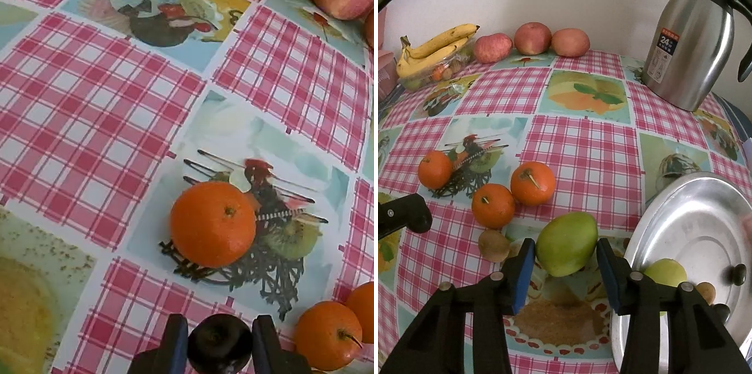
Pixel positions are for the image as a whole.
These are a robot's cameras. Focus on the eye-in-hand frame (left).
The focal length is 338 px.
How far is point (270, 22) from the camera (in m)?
0.243
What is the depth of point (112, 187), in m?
0.162
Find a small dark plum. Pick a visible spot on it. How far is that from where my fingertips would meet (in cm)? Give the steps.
Where the fingertips would meet: at (215, 322), depth ≈ 13.1 cm
Small dark plum: at (220, 353), depth ≈ 11.8 cm
Ahead = object depth − fingertip depth = 11.8 − 13.1 = -1.3 cm
Right of the fingertips ≈ 0.2 cm
Down from the fingertips ≈ 0.8 cm
Straight-line distance = √(ahead² + right² + down²) = √((-1.3)² + 0.2² + 0.8²) = 1.5 cm
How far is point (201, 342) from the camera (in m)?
0.119
